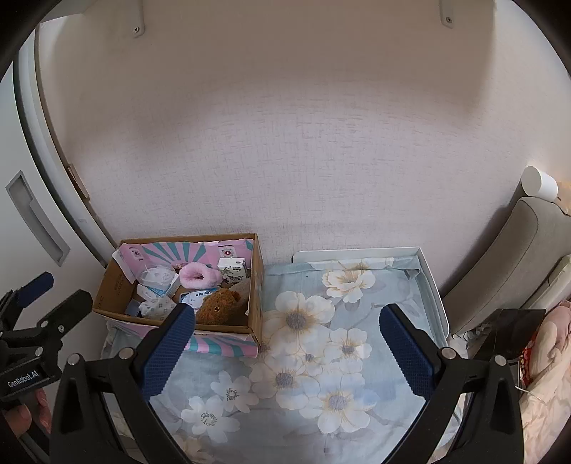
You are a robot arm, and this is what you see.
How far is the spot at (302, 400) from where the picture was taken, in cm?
It's 27.4 cm away.
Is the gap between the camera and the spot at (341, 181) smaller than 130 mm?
no
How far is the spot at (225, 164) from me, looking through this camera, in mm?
Roughly 289 mm from the viewpoint.
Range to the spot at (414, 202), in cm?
33.1 cm or so.
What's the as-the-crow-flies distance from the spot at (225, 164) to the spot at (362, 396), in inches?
That's roughly 16.0 in.
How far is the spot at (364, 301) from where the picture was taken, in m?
It's roughly 0.382 m from the lens.
